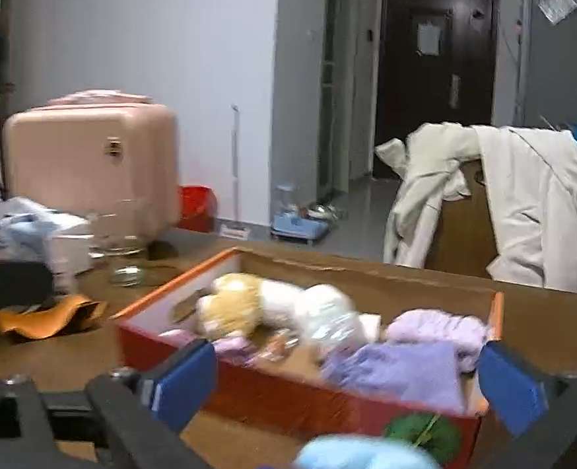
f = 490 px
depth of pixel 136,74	129 in
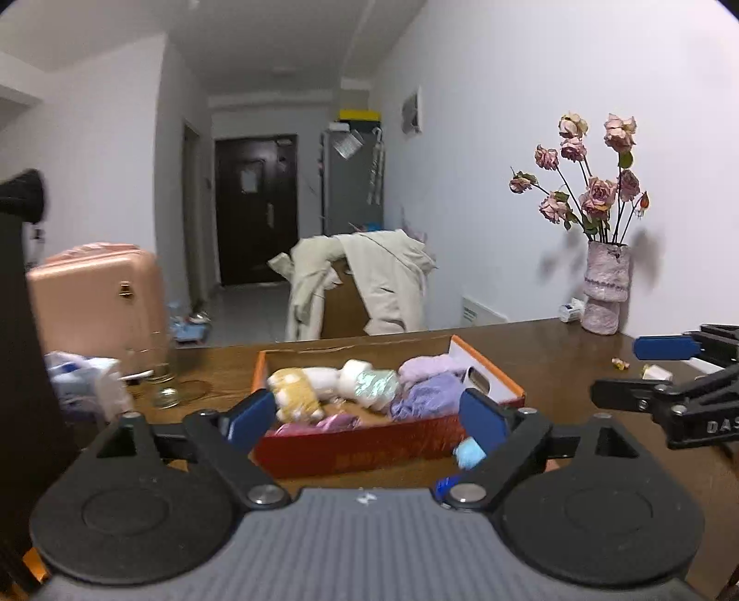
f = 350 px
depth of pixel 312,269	49 in
